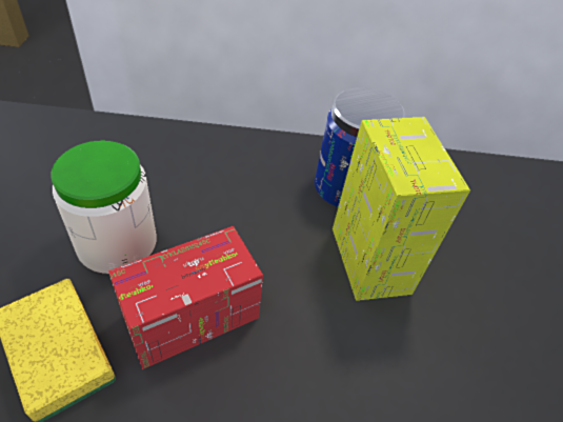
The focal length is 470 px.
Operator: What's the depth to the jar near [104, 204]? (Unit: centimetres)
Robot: Around 40.6 cm.
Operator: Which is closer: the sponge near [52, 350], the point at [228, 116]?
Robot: That's the sponge near [52, 350].
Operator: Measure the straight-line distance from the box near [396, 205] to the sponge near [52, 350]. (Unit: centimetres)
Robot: They're about 31.4 cm apart.
